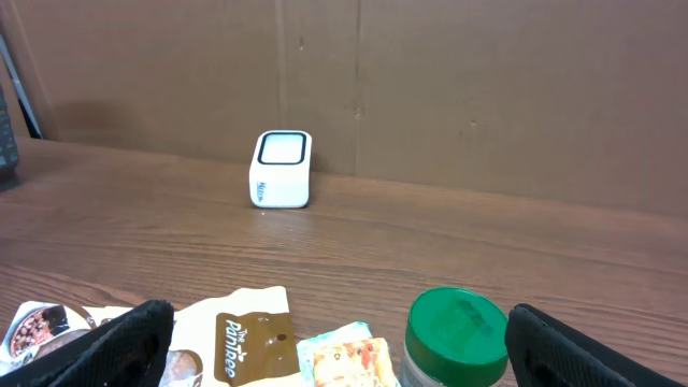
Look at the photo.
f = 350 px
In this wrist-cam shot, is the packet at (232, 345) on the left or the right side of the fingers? Left
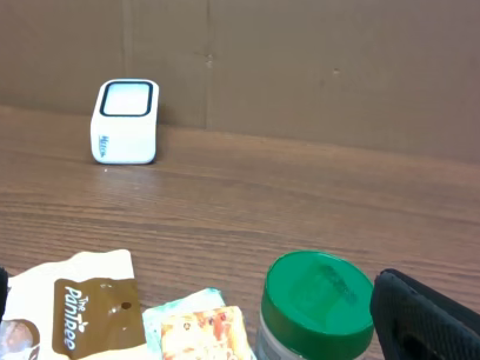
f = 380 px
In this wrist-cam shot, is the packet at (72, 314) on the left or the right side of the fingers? Left
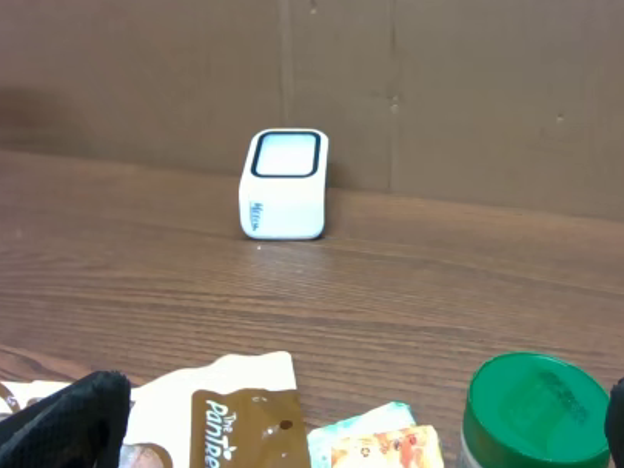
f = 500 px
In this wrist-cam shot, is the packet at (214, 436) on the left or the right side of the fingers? Left
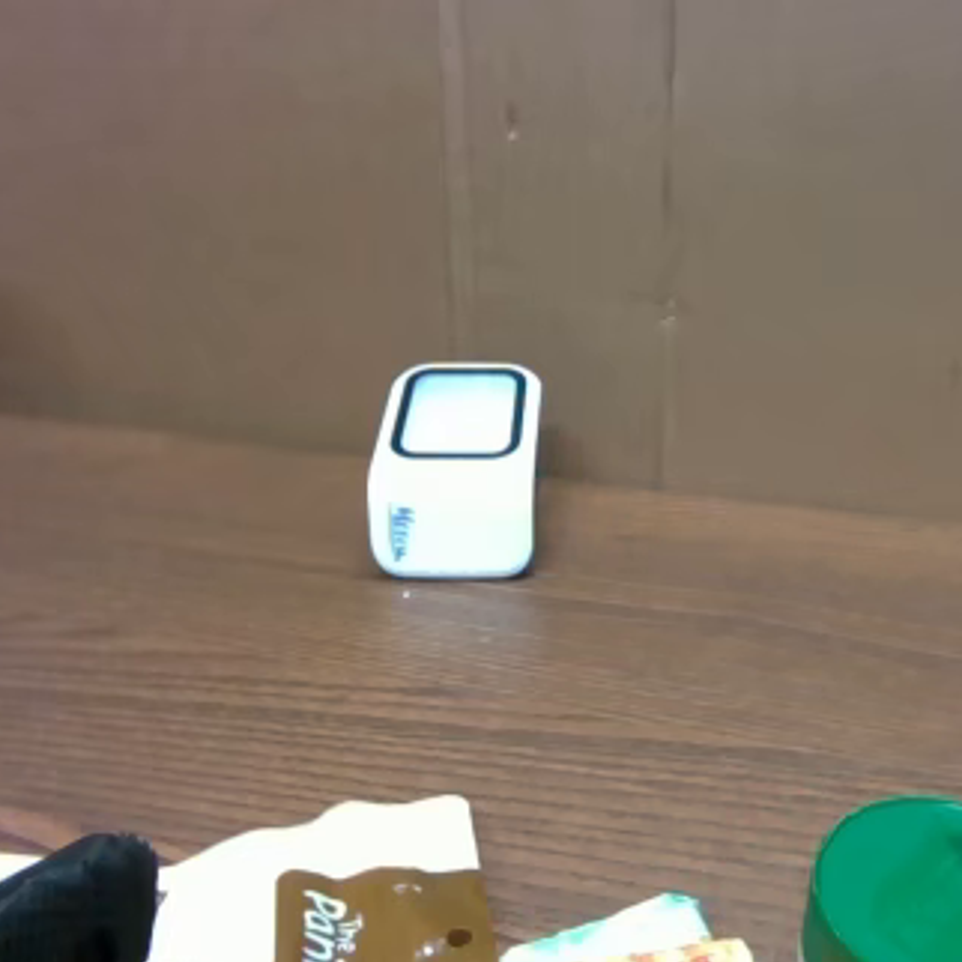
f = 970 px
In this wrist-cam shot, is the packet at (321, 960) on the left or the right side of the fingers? Left
